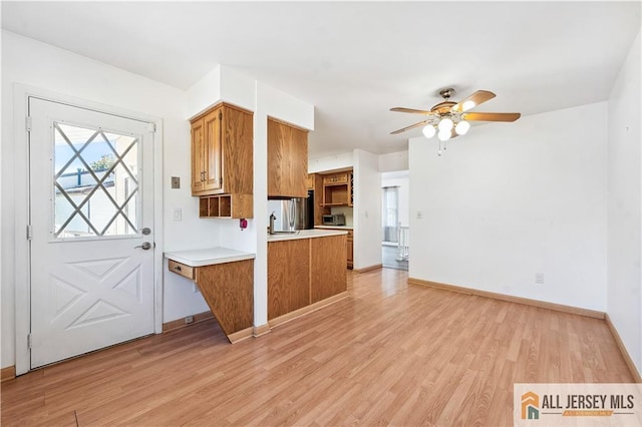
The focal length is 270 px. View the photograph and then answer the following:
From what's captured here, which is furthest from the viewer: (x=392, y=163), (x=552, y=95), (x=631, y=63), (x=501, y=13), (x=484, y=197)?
(x=392, y=163)

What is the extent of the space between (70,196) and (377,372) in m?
2.92

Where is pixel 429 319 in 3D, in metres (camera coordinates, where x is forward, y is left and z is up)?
(3.15, -1.27, -1.23)

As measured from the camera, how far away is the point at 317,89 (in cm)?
295

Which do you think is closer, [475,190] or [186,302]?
[186,302]

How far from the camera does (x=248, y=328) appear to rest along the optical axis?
2.72 metres

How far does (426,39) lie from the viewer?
6.82 feet

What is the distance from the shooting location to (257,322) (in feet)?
9.06

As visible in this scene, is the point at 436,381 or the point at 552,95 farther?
the point at 552,95

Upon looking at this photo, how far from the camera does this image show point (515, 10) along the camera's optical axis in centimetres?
176

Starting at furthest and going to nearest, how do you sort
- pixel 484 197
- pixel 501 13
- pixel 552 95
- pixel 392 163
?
pixel 392 163 → pixel 484 197 → pixel 552 95 → pixel 501 13

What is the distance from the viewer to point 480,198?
161 inches

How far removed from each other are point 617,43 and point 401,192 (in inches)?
299

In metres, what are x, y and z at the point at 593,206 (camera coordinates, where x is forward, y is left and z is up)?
(3.27, -3.30, 0.08)

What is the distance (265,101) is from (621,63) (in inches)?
129

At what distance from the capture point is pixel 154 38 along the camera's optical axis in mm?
2098

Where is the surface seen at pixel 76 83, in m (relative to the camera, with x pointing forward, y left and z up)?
(2.32, 2.10, 1.12)

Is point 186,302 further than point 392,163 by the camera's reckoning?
No

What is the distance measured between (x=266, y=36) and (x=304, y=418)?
2.64 metres

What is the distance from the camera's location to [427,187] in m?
4.65

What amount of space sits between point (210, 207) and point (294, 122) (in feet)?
4.50

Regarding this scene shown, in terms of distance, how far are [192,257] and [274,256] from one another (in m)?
0.83

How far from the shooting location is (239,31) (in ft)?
6.61
